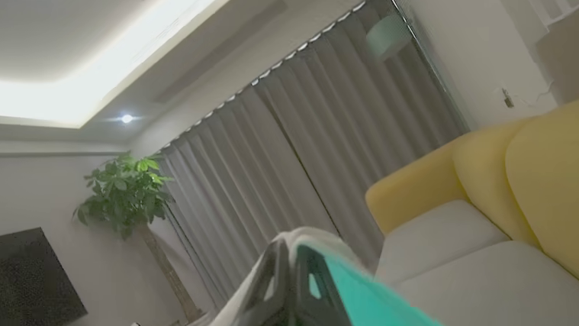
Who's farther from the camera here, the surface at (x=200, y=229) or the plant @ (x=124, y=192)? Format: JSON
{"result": "surface at (x=200, y=229)"}
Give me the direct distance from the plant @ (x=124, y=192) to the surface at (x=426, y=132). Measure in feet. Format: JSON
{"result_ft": 8.9}
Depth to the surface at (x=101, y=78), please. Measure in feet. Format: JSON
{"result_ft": 10.4}
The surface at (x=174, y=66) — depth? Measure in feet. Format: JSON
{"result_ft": 11.3}
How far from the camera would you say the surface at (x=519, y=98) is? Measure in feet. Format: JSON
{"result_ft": 5.8}
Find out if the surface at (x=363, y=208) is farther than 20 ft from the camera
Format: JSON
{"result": false}
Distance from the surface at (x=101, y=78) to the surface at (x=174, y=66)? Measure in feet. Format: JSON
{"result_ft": 2.0}
